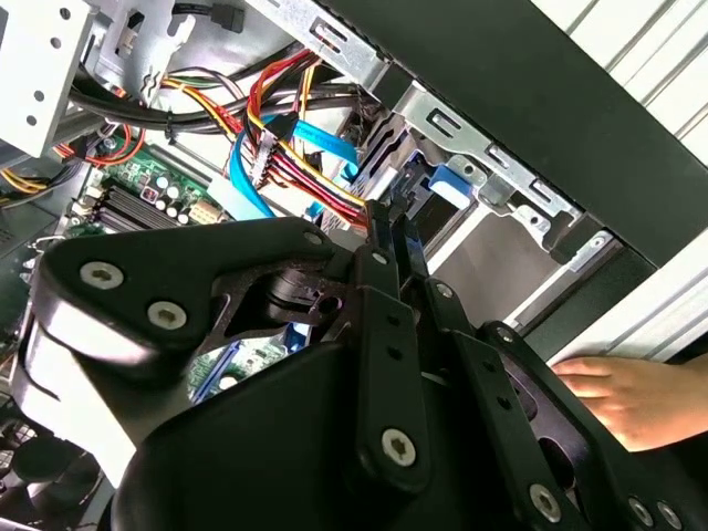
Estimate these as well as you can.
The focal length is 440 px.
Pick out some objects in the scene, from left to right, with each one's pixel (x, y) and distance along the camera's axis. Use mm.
- black cable bundle: [85, 92]; 215 mm
- green motherboard: [144, 191]; 314 mm

